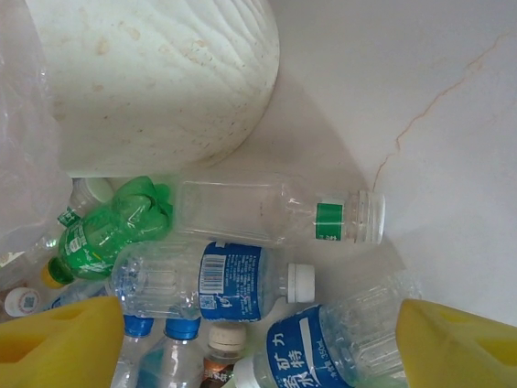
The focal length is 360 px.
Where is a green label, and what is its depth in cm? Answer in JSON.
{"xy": [328, 213], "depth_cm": 26.4}
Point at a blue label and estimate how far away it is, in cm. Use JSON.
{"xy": [306, 376], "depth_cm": 24.7}
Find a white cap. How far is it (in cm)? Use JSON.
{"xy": [300, 274], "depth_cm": 27.3}
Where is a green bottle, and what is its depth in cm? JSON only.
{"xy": [135, 216], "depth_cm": 31.3}
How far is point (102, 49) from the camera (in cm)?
13.3
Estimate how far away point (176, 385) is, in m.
0.30
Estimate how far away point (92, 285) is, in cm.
34.6
